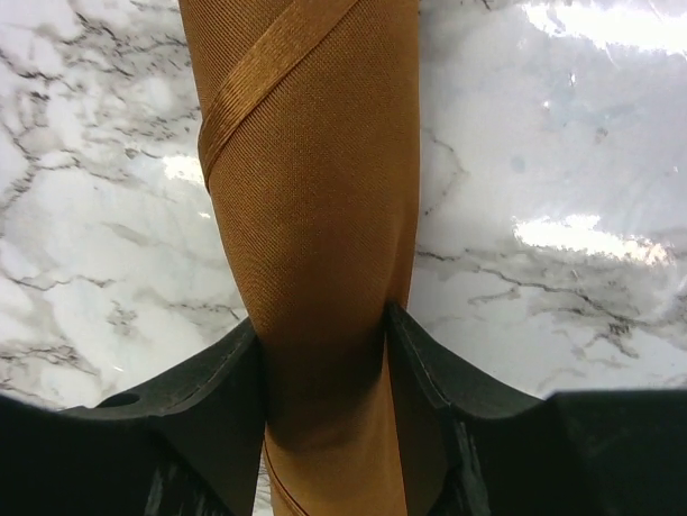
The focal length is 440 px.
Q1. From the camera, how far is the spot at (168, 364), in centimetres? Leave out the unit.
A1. 19.0

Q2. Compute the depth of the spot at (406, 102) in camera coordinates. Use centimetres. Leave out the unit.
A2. 10.4

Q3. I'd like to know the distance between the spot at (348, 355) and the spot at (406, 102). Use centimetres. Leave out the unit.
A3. 6.6

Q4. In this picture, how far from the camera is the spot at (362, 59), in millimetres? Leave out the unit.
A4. 93

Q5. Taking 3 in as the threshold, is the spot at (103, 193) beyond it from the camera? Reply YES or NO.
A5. YES.

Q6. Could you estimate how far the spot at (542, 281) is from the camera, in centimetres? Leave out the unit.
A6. 13.5

